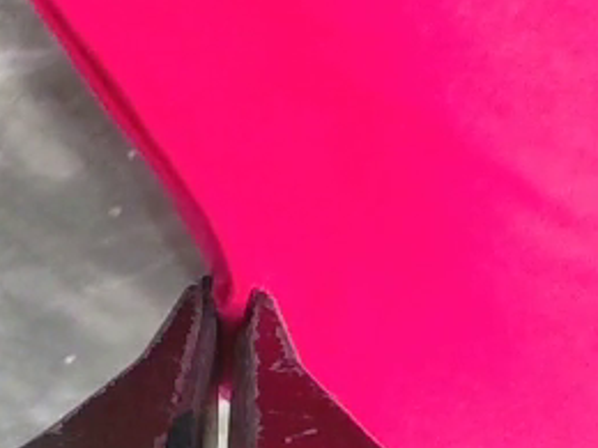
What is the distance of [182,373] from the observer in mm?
104

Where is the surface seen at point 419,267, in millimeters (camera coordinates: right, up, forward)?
(36, -13, 275)

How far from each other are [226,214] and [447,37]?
0.246ft

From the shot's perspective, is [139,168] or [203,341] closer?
[203,341]

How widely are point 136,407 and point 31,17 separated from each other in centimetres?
12.5

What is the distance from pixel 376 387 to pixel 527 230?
0.227 ft

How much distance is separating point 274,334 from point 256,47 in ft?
0.371

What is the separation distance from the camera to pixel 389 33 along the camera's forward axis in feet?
0.760

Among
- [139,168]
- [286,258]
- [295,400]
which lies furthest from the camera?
[286,258]

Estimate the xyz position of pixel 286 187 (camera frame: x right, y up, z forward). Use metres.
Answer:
(-0.004, 0.010, 0.240)

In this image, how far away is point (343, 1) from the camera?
0.729ft

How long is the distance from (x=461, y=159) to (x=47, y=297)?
0.122 meters

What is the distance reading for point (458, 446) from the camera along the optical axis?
32.1 cm

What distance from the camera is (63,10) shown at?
0.634ft

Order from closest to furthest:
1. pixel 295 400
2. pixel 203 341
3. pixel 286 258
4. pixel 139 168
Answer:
pixel 295 400 < pixel 203 341 < pixel 139 168 < pixel 286 258

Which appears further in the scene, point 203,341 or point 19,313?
point 19,313

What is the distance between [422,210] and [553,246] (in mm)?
57

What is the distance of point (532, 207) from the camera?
11.14 inches

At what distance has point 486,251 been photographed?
11.15 inches

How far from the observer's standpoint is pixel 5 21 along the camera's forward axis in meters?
0.190

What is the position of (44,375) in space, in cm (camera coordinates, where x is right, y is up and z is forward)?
(-6.7, -4.0, 23.7)

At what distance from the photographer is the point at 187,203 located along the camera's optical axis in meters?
0.231
